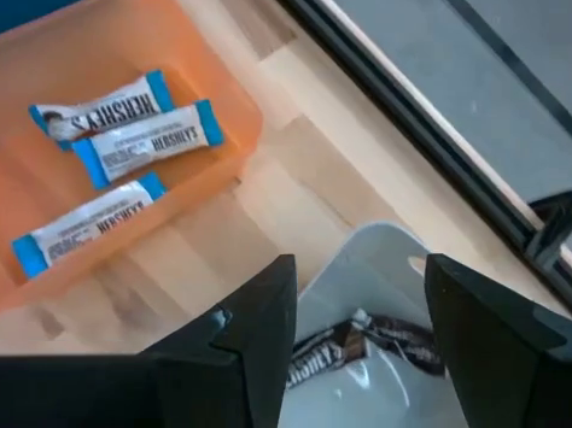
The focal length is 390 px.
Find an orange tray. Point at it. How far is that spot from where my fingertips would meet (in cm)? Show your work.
Where the fingertips would meet: at (373, 274), depth ≈ 10.9 cm
Orange tray: at (77, 53), depth ≈ 24.8 cm
Forward = object depth - fingertip depth = 24.8 - 10.9 = 13.9 cm
Right of the fingertips ≈ -17.4 cm
Down from the fingertips ≈ -11.7 cm
Total distance = sqrt(forward^2 + right^2 + down^2) = sqrt(13.9^2 + (-17.4)^2 + (-11.7)^2) = 25.2 cm
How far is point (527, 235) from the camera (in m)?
0.307
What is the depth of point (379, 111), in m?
0.327
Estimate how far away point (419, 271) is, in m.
0.245
